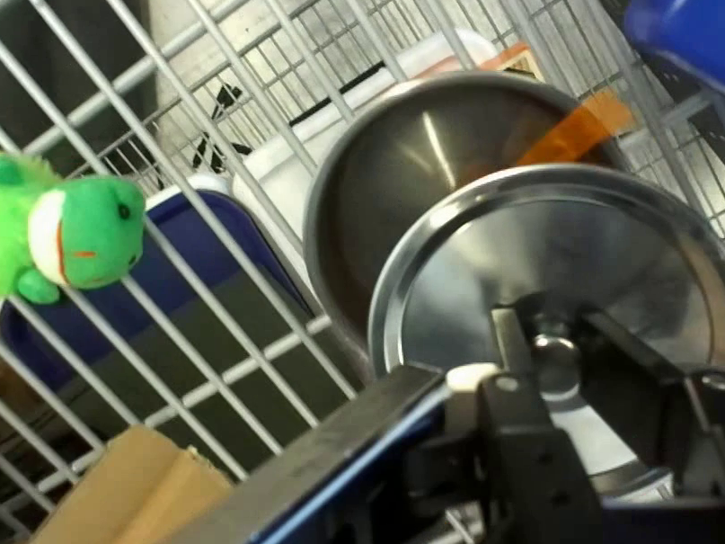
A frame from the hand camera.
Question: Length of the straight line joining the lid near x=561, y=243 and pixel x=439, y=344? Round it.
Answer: Approximately 4 centimeters

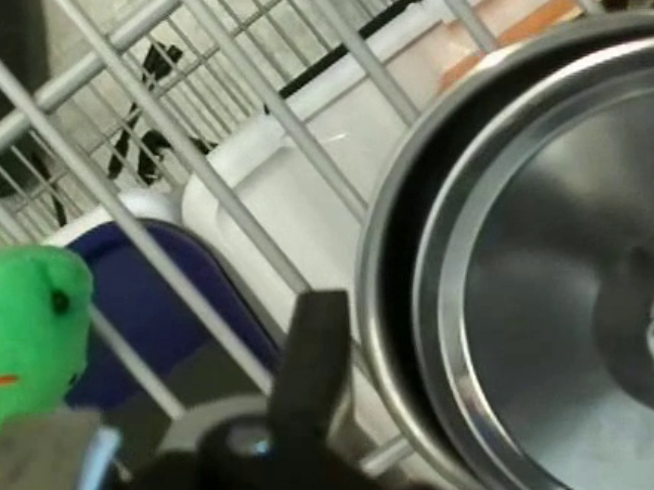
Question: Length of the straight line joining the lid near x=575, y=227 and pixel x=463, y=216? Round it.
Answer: Approximately 2 centimeters

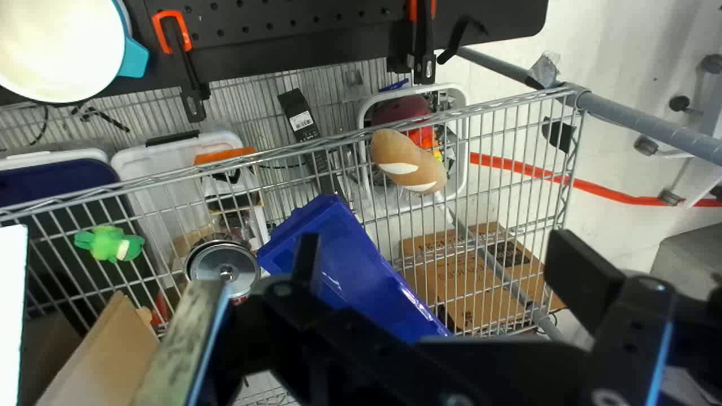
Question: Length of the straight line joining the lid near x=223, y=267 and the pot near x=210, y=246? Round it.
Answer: Approximately 4 centimeters

